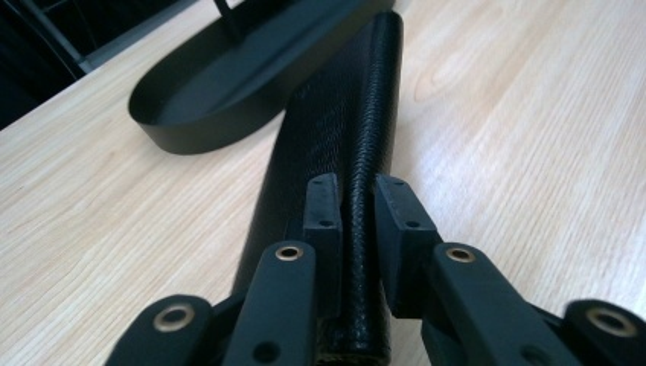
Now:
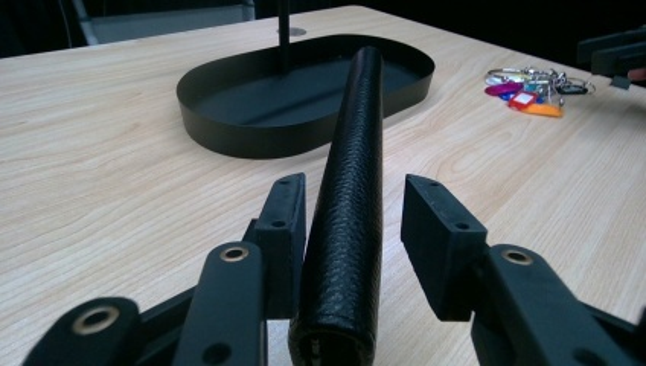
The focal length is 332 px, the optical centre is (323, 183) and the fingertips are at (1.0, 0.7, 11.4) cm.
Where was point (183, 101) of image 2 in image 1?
[138, 118]
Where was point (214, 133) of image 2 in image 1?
[180, 136]
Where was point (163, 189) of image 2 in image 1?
[142, 211]
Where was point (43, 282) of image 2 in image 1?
[55, 335]
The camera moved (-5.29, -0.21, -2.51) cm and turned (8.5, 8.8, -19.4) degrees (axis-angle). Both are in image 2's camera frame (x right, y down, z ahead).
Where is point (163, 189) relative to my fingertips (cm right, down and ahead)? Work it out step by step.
Match in image 1: (142, 211)
Lens distortion: small
Corrected for the turn = (142, 211) rotated by (-8.5, -8.8, 19.4) degrees = (60, 187)
Disparity in x = 60 - 163 = -103 px
Pixels from centre = 60 - 323 = -263 px
Depth = (focal length · move right - pixels from centre · move ahead) / disparity = (332 · (-5.29) - (-263) · (-2.51)) / (-103) = (-1756.28 - 660.13) / (-103) = -2416.41 / (-103) = 23.5 cm
Right of the camera = (x - centre x) · depth / focal length = (163 - 323) · 23.5 / 332 = -11.3 cm
Down from the camera = (y - centre y) · depth / focal length = (189 - 183) · 23.5 / 332 = 0.4 cm
From the fingertips = (right, down, depth) - fingertips = (-11.3, 0.4, 23.5) - (1.0, 0.7, 11.4) = (-12.3, -0.3, 12.1) cm
Would closing now pinch that exact spot? no
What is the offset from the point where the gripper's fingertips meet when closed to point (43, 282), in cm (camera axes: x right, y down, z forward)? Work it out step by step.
Match in image 1: (55, 335)
Lens distortion: small
Corrected for the turn = (55, 335) rotated by (-8.5, -8.8, 19.4) degrees = (-123, 295)
Disparity in x = -123 - 43 = -166 px
Pixels from centre = -123 - 323 = -446 px
Depth = (focal length · move right - pixels from centre · move ahead) / disparity = (332 · (-5.29) - (-446) · (-2.51)) / (-166) = (-1756.28 - 1119.46) / (-166) = -2875.74 / (-166) = 17.3 cm
Right of the camera ≈ -14.8 cm
Down from the camera ≈ 5.2 cm
From the fingertips = (right, down, depth) - fingertips = (-14.8, 5.2, 17.3) - (1.0, 0.7, 11.4) = (-15.8, 4.5, 5.9) cm
Would closing now pinch that exact spot? no
